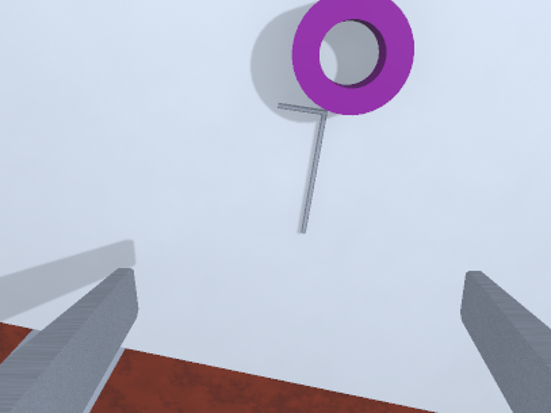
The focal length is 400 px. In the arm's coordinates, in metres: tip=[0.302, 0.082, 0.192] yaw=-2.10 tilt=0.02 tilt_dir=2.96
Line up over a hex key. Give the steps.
Hex key: pixel (316, 155)
Spot straight below the gripper: (297, 165)
Gap right in the picture ≈ 0.011 m
Gap up in the picture ≈ 0.007 m
Picture right, in the arm's axes = (cos(yaw), sin(yaw)) = (cos(-2.10), sin(-2.10)) = (-0.505, -0.863)
Picture up, in the arm's axes = (-sin(yaw), cos(yaw)) = (0.863, -0.505)
Move = gap right × picture right + gap up × picture up = 0.011 × (-0.505, -0.863) + 0.007 × (0.863, -0.505) = (0.000, -0.013) m
New position = tip + move = (0.302, 0.082) + (0.000, -0.013) = (0.302, 0.069) m
Length of the move = √(0.000² + (-0.013)²) = 0.013 m
Lined up before the move (within 0.02 m)? 0.013 < 0.02, so yes
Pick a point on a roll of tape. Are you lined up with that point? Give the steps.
Roll of tape: pixel (386, 65)
Spot straight below the gripper: (297, 165)
Gap right in the picture ≈ 0.042 m
Gap up in the picture ≈ 0.056 m
Picture right, in the arm's axes = (cos(yaw), sin(yaw)) = (cos(-2.10), sin(-2.10)) = (-0.505, -0.863)
Picture up, in the arm's axes = (-sin(yaw), cos(yaw)) = (0.863, -0.505)
Move = gap right × picture right + gap up × picture up = 0.042 × (-0.505, -0.863) + 0.056 × (0.863, -0.505) = (0.027, -0.065) m
New position = tip + move = (0.302, 0.082) + (0.027, -0.065) = (0.329, 0.017) m
Length of the move = √(0.027² + (-0.065)²) = 0.070 m
Lined up (within 0.02 m)? 0.070 ≥ 0.02, so no
